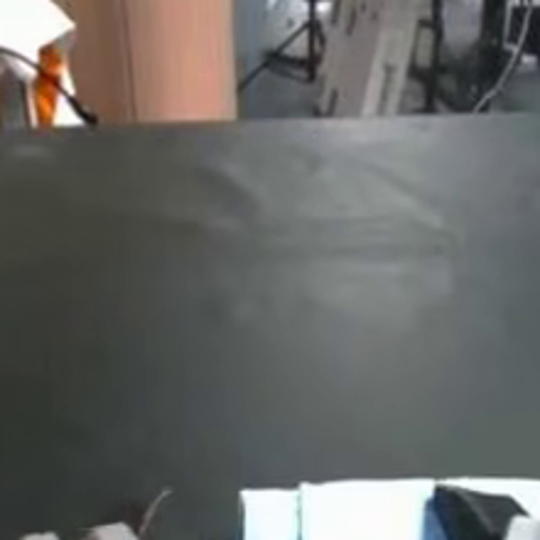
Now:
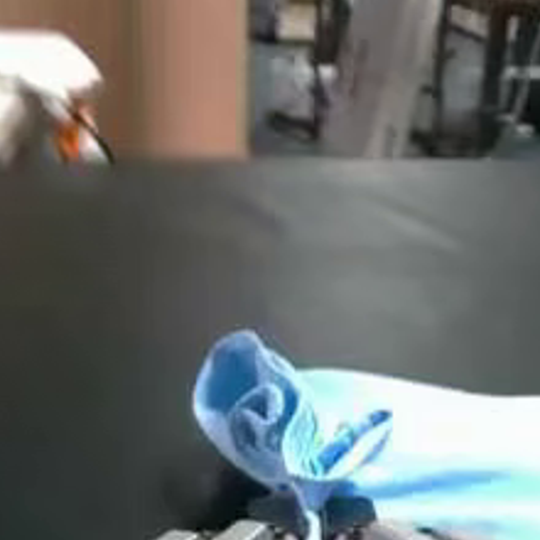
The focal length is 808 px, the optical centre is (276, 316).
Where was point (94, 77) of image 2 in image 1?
[68, 28]
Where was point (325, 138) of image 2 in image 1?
[322, 78]
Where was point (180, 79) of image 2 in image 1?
[165, 26]
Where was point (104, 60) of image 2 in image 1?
[82, 8]
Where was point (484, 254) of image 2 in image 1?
[473, 224]
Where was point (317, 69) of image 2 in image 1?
[313, 4]
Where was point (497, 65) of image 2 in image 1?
out of view
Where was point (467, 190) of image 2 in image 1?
[456, 149]
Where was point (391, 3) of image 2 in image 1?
out of view
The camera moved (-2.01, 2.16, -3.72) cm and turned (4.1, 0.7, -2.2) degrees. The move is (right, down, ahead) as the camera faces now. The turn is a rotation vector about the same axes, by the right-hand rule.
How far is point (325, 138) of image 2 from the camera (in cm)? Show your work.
Match in image 1: (322, 78)
Lens distortion: small
Corrected for the turn = (322, 78) rotated by (-4.1, -0.7, 2.2) degrees = (319, 141)
Shift in x = 319 - 325 = -6 px, too small to triangulate
Depth ≈ 320.2 cm
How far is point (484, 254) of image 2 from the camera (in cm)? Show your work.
Match in image 1: (473, 224)
Lens distortion: small
Corrected for the turn = (473, 224) rotated by (-4.1, -0.7, 2.2) degrees = (464, 290)
Shift in y = 290 - 254 = 36 px
Pixels from centre = 290 - 316 = -26 px
Depth = (focal length * move down - pixels from centre * move ahead) / shift = (808 * 2.16 - (-26) * (-3.72)) / 36 = (1745.28 - 96.72) / 36 = 1648.56 / 36 = 45.8 cm
